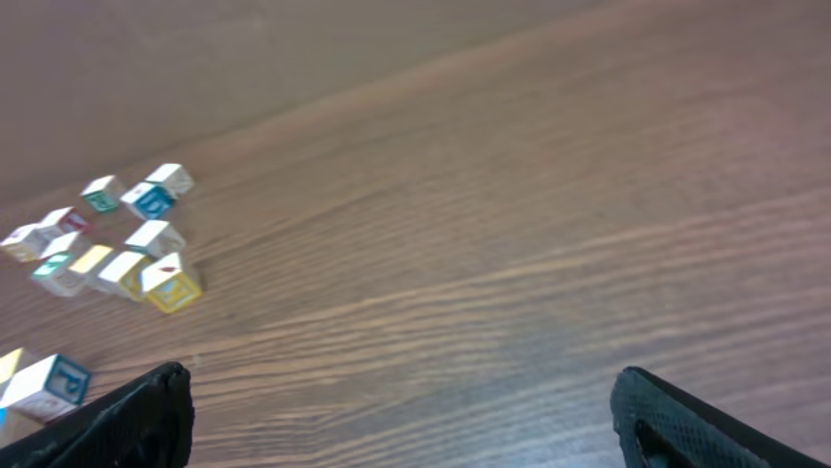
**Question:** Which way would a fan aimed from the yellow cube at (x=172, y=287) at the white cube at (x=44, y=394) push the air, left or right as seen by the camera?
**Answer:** Left

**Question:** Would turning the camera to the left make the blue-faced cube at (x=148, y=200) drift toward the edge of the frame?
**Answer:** No

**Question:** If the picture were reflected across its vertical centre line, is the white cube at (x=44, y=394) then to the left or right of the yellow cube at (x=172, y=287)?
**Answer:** Right

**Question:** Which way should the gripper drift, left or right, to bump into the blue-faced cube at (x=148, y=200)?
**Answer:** Left

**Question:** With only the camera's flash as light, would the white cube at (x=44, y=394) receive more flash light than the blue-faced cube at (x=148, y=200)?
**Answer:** Yes

